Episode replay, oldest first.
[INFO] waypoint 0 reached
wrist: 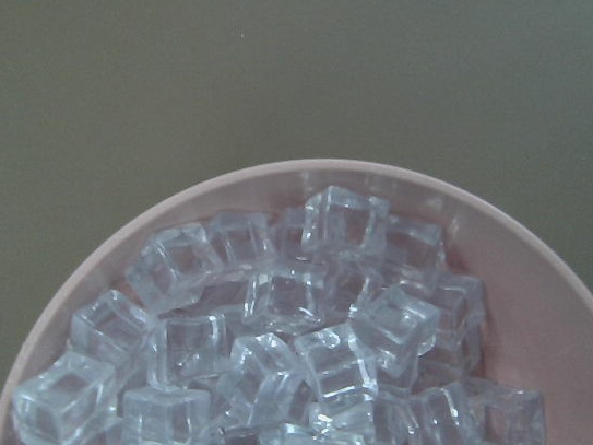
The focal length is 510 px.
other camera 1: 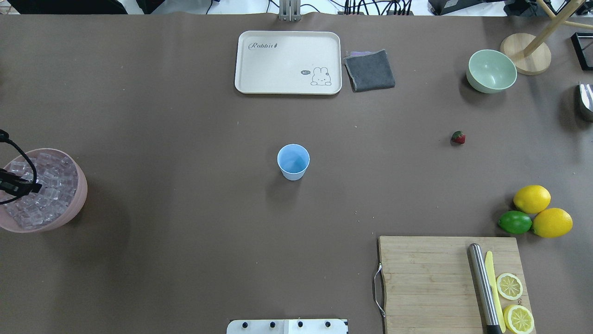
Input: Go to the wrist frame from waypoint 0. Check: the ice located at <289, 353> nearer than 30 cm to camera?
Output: yep
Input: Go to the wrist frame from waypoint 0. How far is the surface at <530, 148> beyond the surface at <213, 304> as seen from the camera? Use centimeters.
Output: 8.2
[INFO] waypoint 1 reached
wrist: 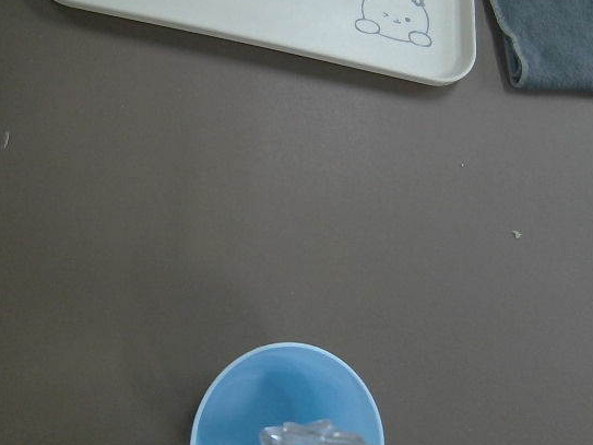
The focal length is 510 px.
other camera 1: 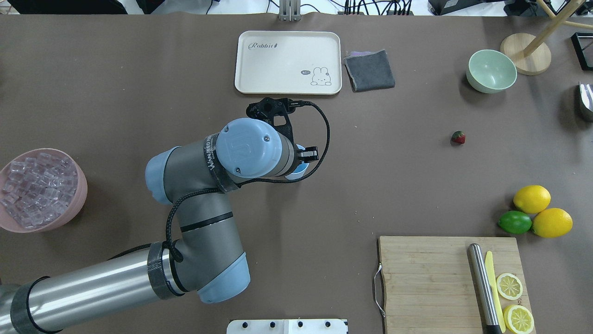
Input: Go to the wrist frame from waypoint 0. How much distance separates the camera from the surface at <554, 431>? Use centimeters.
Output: 20.3
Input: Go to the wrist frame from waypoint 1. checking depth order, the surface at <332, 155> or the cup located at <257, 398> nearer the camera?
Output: cup located at <257, 398>
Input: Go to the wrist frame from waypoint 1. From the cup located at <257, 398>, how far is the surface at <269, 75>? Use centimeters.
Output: 20.0
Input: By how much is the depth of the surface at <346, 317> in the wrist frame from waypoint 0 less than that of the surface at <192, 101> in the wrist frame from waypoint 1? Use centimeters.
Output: 11.8
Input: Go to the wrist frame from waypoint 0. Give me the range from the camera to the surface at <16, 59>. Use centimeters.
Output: 25.5
